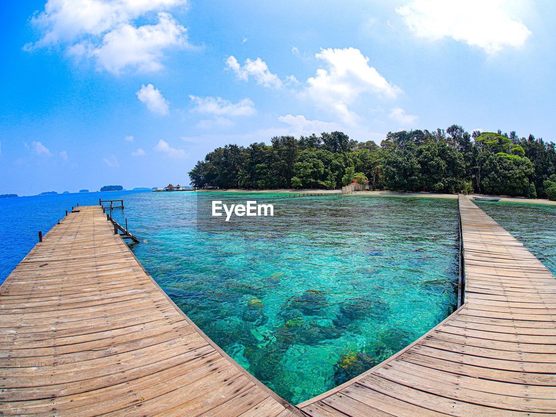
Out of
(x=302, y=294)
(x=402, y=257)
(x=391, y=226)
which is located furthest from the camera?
(x=391, y=226)

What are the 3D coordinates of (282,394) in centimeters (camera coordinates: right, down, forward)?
(8, 293, 429)

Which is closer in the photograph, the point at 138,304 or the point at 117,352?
the point at 117,352

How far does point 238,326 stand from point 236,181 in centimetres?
7396

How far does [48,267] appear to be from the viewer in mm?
7530

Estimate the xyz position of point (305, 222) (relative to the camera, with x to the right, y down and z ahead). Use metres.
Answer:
(2.13, 1.05, 20.28)

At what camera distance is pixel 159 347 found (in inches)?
142

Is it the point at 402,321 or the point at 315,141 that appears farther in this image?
the point at 315,141

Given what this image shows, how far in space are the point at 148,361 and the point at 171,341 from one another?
1.50 feet

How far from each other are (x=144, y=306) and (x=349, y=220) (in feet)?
58.5

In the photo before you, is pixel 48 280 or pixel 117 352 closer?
pixel 117 352

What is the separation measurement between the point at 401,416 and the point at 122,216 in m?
33.3

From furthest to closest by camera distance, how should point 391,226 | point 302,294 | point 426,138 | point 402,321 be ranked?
point 426,138 → point 391,226 → point 302,294 → point 402,321

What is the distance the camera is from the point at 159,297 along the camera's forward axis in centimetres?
529

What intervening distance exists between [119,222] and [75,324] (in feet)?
77.3

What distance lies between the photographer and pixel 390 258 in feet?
35.1

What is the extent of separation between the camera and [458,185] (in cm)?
4220

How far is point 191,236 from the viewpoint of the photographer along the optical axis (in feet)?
53.7

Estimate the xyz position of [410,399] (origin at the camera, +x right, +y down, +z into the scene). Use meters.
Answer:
(1.26, 1.81, 2.53)

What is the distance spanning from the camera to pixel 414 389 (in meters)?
2.67

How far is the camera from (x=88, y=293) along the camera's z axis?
562 centimetres

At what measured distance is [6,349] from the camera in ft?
12.2

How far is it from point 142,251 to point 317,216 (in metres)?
14.0
